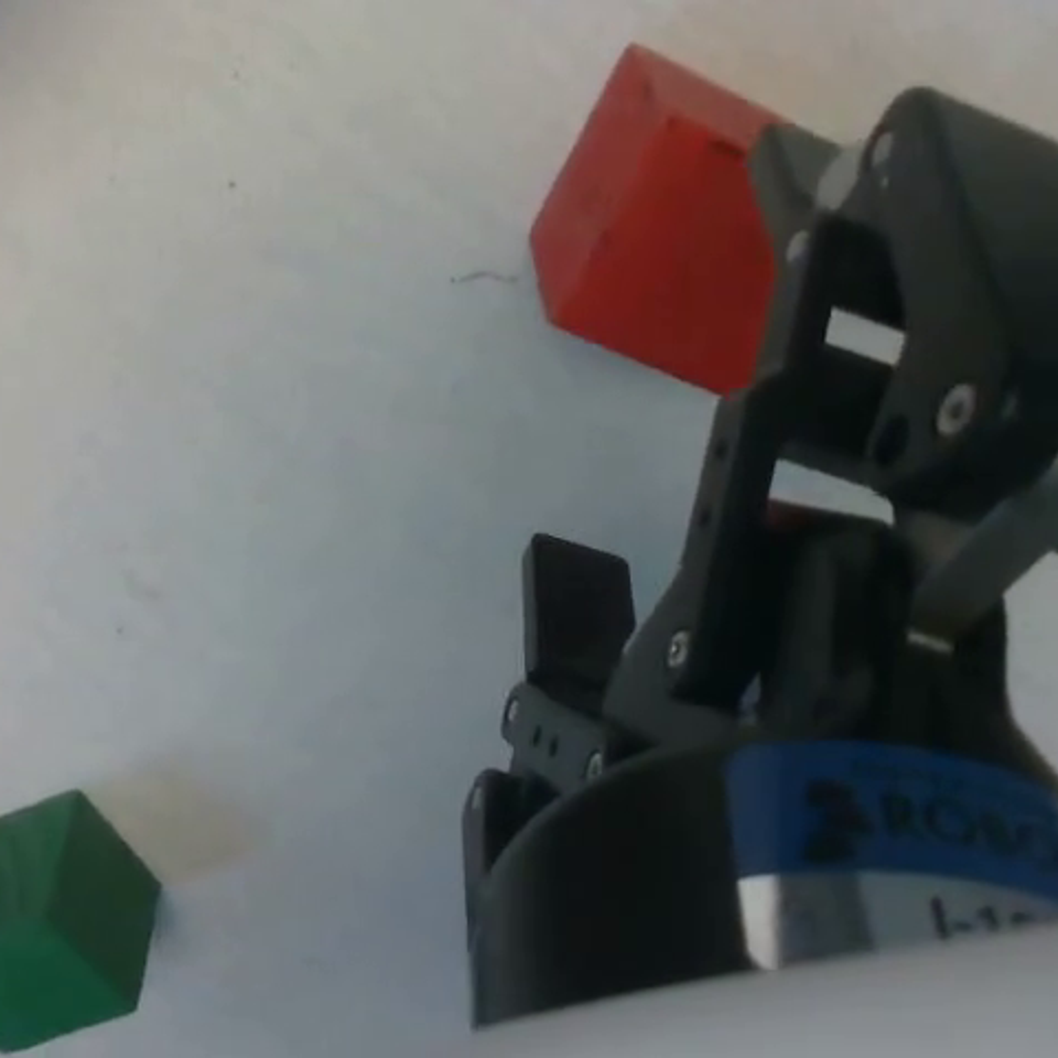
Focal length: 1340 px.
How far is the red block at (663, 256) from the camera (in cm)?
27.8
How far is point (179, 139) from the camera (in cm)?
30.4
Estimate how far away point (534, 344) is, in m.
0.338
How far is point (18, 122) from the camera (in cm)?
29.9
